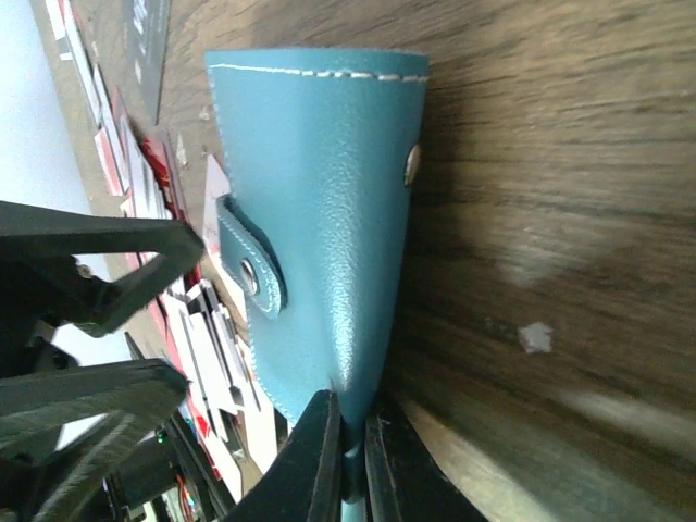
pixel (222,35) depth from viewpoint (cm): 13.0
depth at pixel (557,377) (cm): 6.8
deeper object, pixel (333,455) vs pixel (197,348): pixel (197,348)
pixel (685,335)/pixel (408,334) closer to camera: pixel (685,335)
